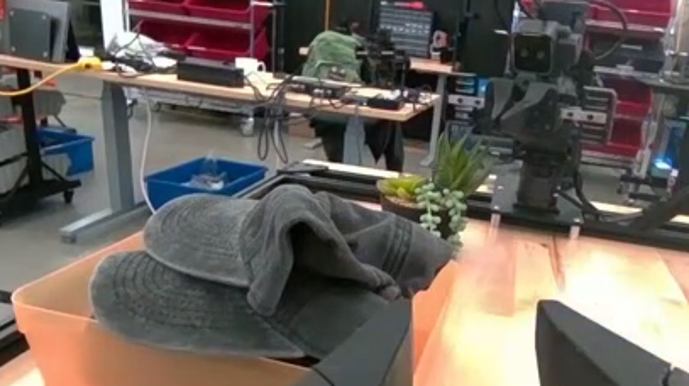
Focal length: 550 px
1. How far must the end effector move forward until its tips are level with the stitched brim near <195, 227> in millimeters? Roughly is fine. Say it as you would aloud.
two hundred fourteen millimetres
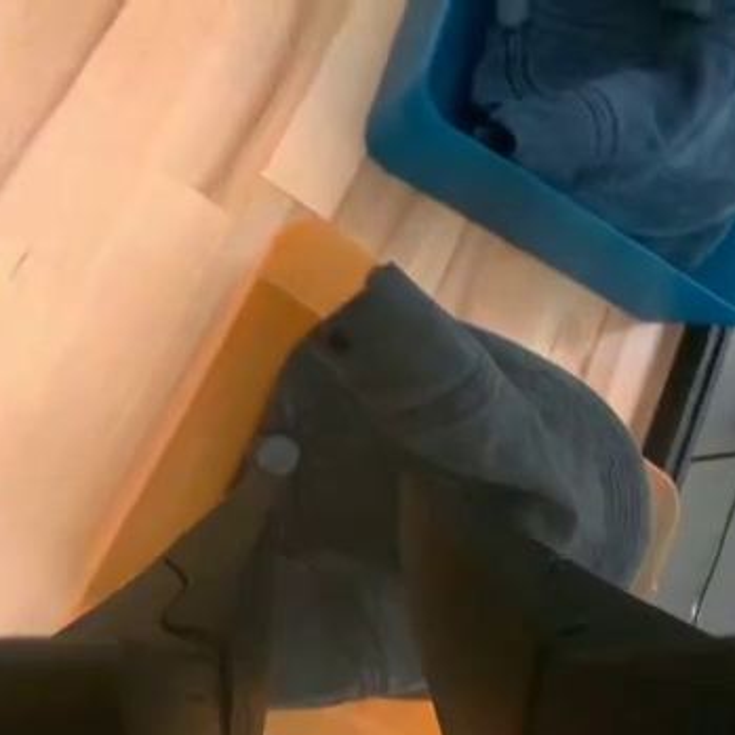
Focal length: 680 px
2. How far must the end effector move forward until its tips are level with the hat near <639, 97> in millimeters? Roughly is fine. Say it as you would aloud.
two hundred fifty-two millimetres
